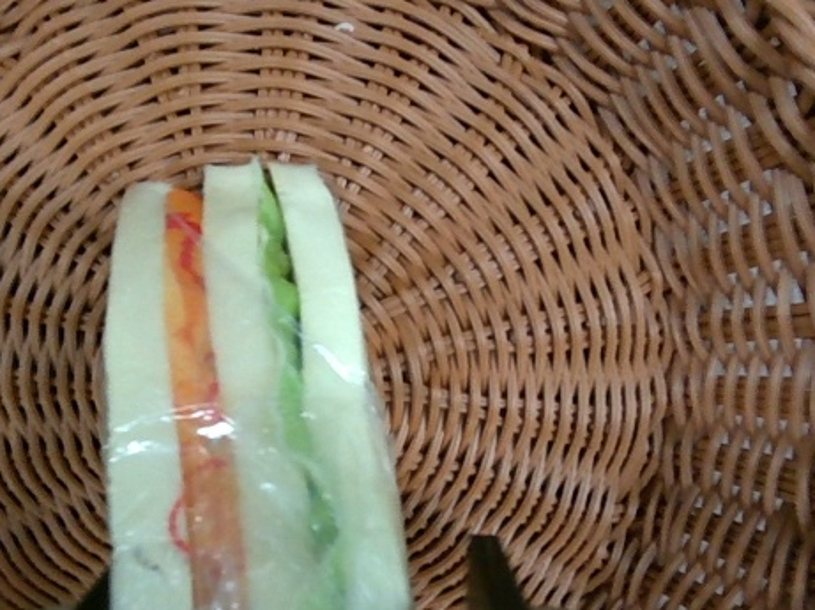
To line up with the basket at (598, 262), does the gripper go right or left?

right

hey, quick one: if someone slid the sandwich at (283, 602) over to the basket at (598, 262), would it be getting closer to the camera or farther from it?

farther

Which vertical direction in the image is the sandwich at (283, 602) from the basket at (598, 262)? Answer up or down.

down

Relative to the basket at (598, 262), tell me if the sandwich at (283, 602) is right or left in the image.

left

